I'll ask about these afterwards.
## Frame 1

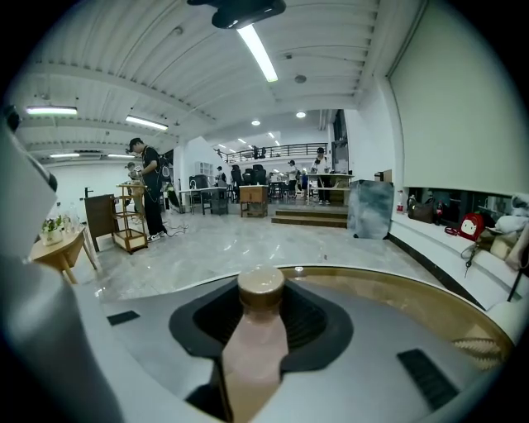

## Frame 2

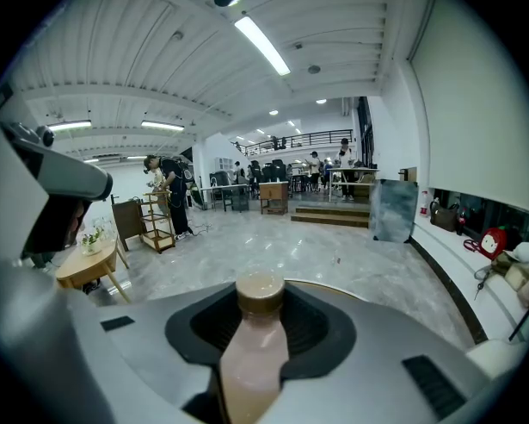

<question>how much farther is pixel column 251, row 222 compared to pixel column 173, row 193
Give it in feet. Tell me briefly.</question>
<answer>Approximately 2.8 feet.</answer>
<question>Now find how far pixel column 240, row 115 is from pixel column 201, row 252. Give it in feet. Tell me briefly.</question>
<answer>Estimated: 11.7 feet.</answer>
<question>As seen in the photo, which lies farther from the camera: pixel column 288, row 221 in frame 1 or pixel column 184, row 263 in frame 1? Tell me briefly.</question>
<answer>Probably pixel column 288, row 221 in frame 1.</answer>
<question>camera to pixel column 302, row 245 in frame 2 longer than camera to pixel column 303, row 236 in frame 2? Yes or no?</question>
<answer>No</answer>
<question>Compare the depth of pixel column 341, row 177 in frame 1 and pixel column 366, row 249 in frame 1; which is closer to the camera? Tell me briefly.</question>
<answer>Pixel column 366, row 249 in frame 1.</answer>
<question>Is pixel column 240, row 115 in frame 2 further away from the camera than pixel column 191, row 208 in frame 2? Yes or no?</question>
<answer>No</answer>
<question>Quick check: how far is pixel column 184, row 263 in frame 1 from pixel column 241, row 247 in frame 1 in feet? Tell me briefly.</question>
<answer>Roughly 2.0 feet.</answer>
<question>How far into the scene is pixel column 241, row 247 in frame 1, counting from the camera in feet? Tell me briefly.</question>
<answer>Roughly 4.5 feet from the viewpoint.</answer>
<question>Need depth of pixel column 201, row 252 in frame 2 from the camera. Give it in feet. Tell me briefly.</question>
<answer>4.8 feet, roughly.</answer>
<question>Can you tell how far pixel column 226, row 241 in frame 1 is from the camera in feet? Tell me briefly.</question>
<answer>Its depth is about 5.1 feet.</answer>
